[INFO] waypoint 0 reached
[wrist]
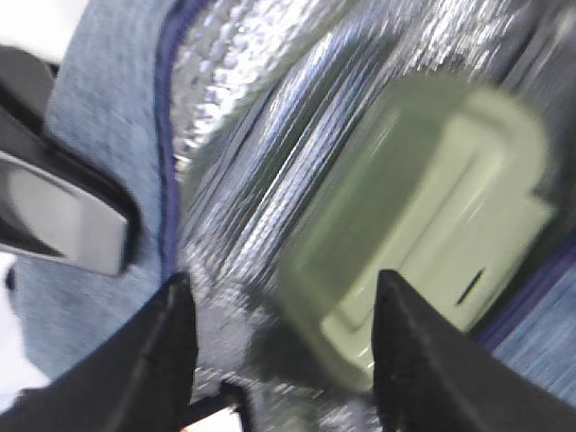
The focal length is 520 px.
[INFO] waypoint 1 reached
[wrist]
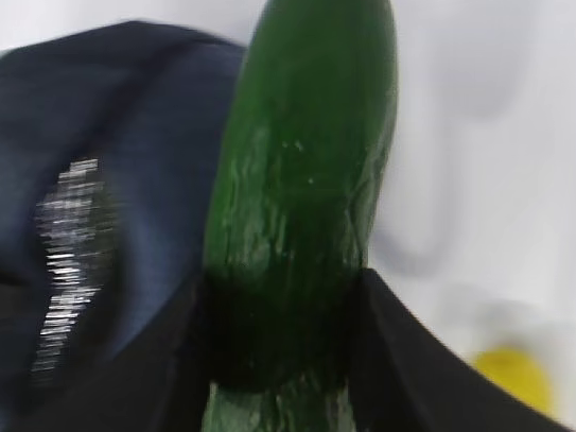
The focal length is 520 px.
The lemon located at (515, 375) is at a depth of 27.9 centimetres.
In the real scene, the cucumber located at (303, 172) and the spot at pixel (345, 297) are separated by 2.8 centimetres, point to point.
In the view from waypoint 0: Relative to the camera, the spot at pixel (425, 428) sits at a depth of 8.3 centimetres.
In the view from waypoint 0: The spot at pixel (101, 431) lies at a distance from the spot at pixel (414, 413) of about 5.1 centimetres.
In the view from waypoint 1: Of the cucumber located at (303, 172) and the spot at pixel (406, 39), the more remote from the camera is the spot at pixel (406, 39).
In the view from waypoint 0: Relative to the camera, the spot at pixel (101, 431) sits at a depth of 6.4 centimetres.
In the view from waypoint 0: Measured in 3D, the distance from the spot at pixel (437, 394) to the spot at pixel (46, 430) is 5.2 centimetres.
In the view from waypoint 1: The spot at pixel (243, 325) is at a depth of 10.5 centimetres.
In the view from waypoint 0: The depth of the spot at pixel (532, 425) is 6.5 centimetres.
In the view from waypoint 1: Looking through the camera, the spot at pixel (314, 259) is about 10.1 centimetres away.
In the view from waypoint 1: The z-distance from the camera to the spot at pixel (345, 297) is 10.6 centimetres.
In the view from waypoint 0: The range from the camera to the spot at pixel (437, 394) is 7.7 centimetres.
